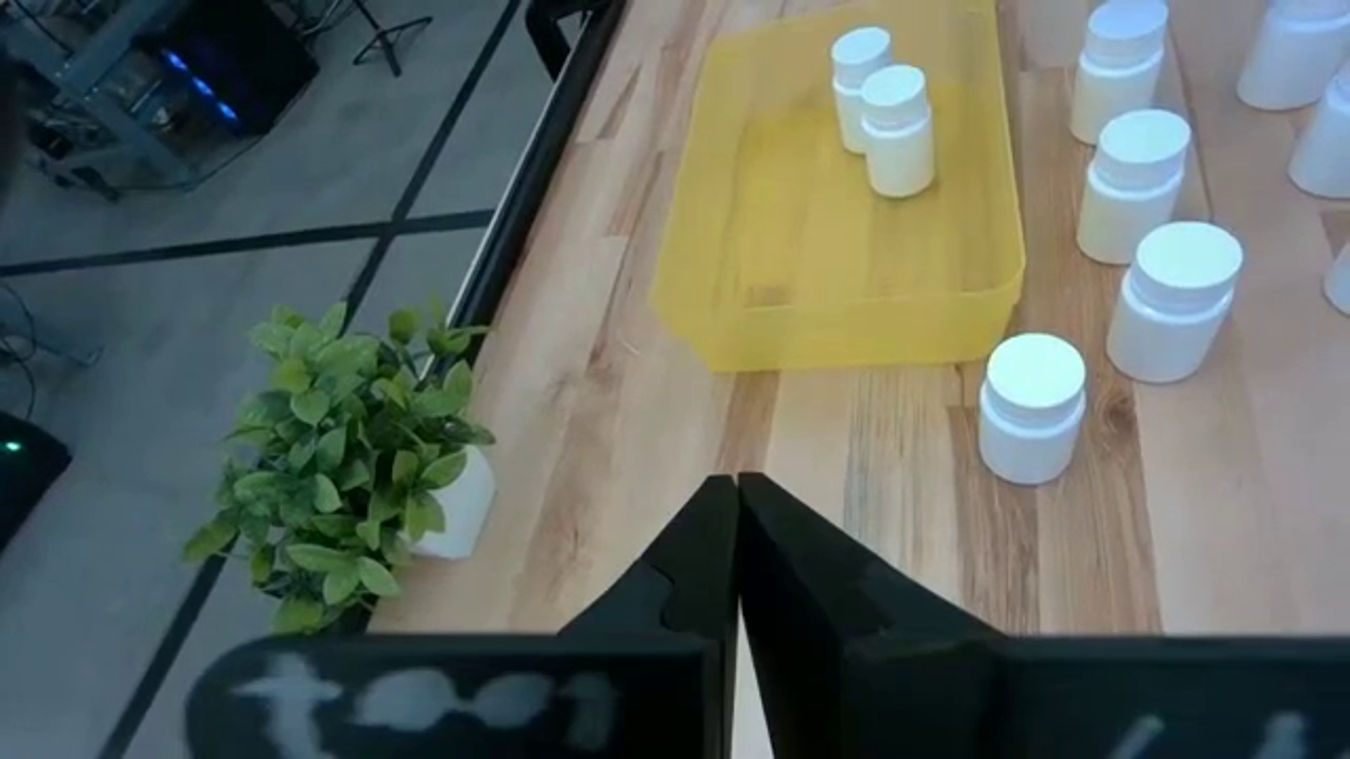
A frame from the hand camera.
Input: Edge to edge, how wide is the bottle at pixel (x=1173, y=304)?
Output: Looks like 1.7 inches.
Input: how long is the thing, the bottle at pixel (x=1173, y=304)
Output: Maybe 3.0 inches.
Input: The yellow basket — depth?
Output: Depth: 16.7 inches.
